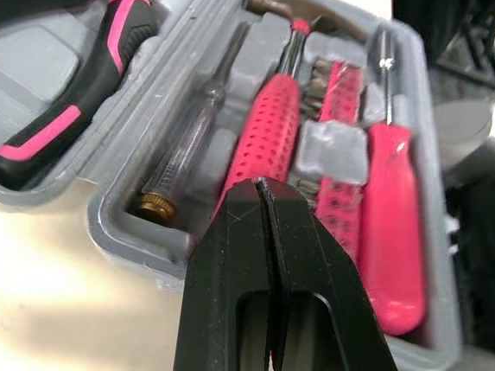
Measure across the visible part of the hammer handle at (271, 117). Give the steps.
True size ≈ 2.3 cm
Endpoints: (251, 111), (298, 126)
Size in the image = sqrt((298 - 251)^2 + (126 - 111)^2) = 49 px
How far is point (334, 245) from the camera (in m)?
0.067
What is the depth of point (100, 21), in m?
0.152
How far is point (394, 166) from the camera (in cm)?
14.0
